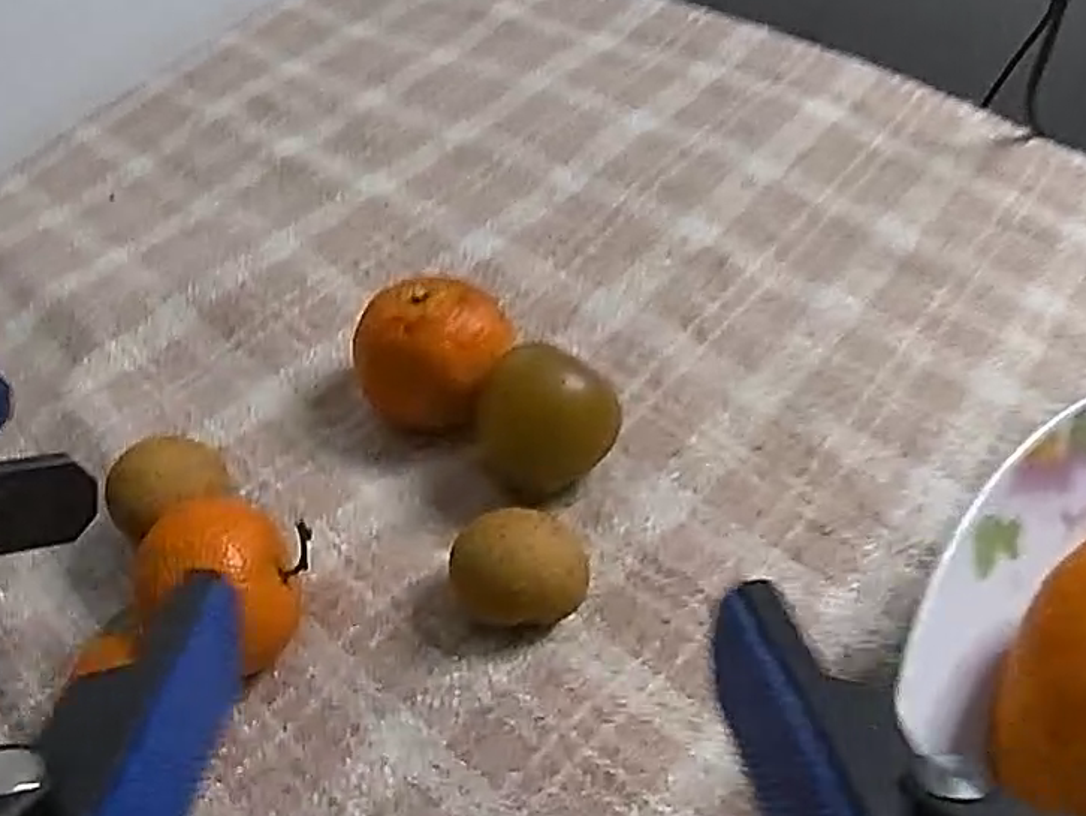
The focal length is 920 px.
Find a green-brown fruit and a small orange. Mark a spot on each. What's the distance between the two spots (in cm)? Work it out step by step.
Green-brown fruit: at (548, 415), depth ≈ 19.7 cm
Small orange: at (431, 340), depth ≈ 21.2 cm
Gap across the image ≈ 3.0 cm
Depth gap = 21.2 − 19.7 = 1.5 cm
Total distance = √(gap across the image² + depth gap²) = √(3.0² + 1.5²) = 3.4 cm
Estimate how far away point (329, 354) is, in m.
0.251
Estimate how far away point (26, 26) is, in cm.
34.3
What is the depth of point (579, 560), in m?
0.180
